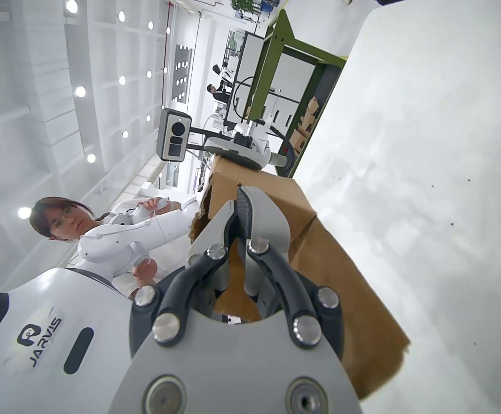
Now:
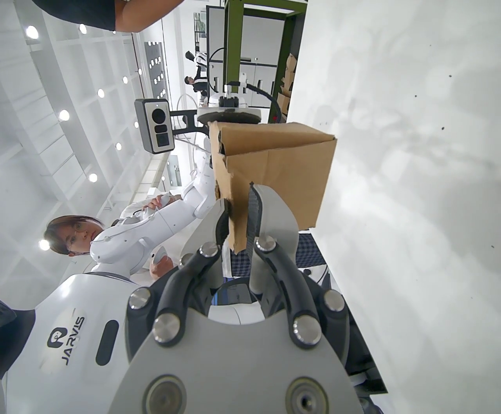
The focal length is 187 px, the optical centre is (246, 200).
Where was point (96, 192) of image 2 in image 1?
[91, 173]
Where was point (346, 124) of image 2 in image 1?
[360, 183]
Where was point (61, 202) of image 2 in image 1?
[52, 174]
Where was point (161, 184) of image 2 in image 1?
[157, 181]
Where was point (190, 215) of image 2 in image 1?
[186, 226]
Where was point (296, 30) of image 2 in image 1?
[325, 78]
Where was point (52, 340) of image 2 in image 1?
[23, 337]
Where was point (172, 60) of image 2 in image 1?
[198, 68]
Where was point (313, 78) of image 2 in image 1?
[336, 132]
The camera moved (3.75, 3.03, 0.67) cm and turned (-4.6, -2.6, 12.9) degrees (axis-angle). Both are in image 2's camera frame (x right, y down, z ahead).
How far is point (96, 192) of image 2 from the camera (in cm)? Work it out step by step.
Same point in image 1: (91, 173)
Lens distortion: too large to triangulate
Depth by eye ≈ 421.3 cm
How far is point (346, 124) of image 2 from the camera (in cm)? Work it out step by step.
Same point in image 1: (360, 183)
Lens distortion: small
Corrected for the turn = (360, 183) rotated by (4.6, 2.6, -12.9) degrees = (365, 140)
Disparity in x = 365 - 346 = 19 px
Pixels from centre = 365 - 246 = 119 px
Depth = (focal length × move right - pixels from centre × move ahead) / disparity = (187 × 3.75 - 119 × 0.67) / 19 = (701.25 - 79.73) / 19 = 621.52 / 19 = 32.7 cm
